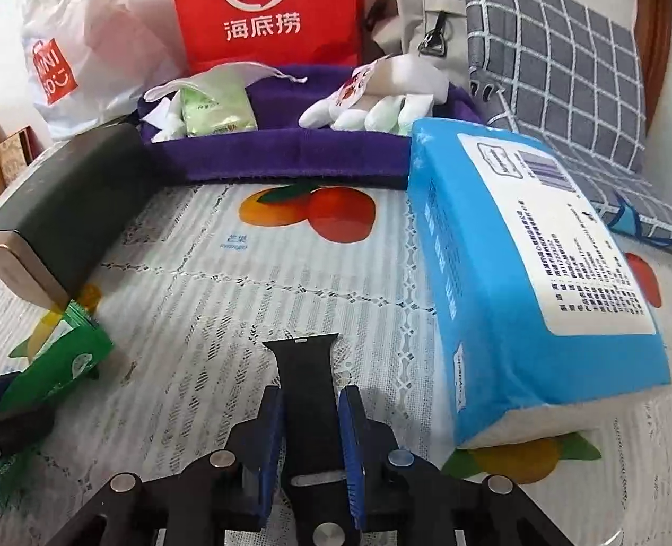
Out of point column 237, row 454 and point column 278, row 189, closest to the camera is point column 237, row 454.
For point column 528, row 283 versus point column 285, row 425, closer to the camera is point column 528, row 283.
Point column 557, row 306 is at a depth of 8.2 cm.
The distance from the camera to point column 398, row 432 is 11.2 cm.
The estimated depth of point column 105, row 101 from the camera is 31.3 cm.
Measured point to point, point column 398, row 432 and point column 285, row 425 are 4.3 cm apart.
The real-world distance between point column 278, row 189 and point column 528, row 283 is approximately 16.7 cm.
